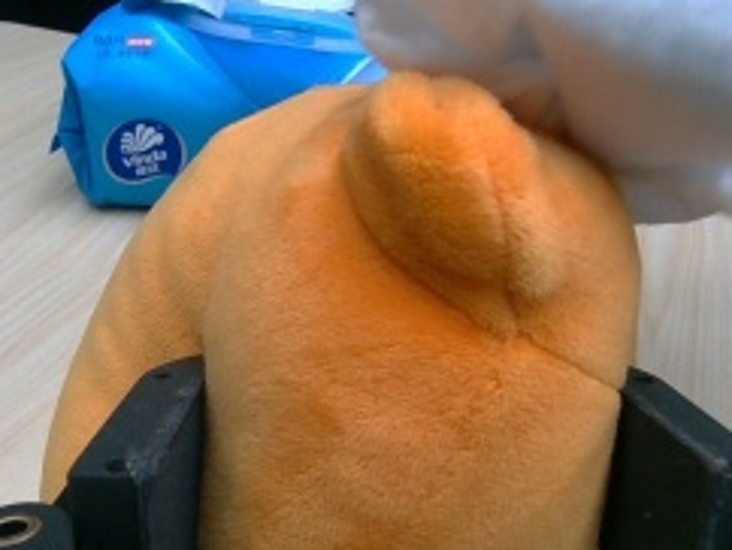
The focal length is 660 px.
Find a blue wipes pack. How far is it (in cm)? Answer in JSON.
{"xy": [176, 67], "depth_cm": 27.8}
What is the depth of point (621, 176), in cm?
8.1
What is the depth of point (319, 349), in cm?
7.4
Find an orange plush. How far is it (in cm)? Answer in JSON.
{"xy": [382, 255], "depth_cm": 7.5}
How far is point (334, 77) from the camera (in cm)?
28.2
